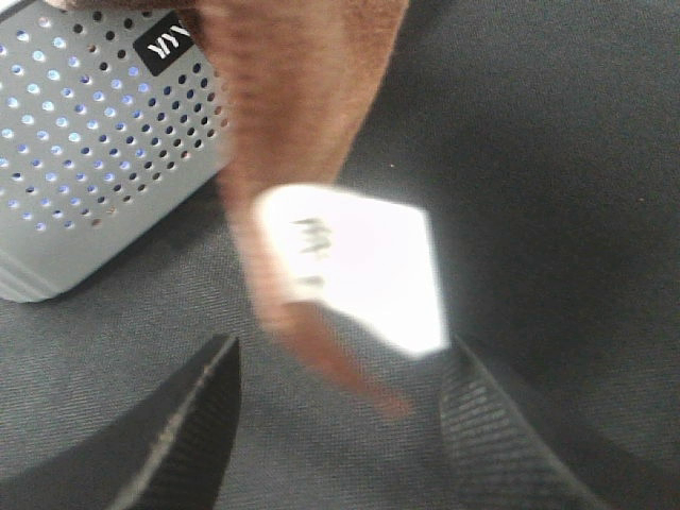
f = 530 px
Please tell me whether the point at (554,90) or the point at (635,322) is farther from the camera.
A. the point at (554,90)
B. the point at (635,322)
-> A
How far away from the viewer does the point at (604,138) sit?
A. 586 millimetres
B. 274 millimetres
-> B
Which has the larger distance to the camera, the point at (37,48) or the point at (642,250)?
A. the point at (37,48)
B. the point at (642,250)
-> B
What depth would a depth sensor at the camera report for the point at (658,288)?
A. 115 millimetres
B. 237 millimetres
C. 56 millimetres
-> B
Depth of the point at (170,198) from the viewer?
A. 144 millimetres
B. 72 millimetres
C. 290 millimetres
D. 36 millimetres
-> C
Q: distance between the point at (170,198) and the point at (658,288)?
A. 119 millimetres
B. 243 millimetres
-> B
